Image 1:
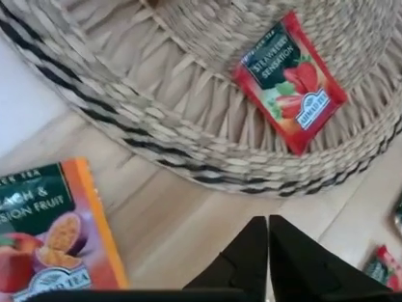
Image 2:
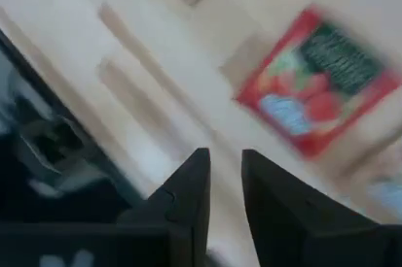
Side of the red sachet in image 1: right.
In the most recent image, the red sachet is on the right.
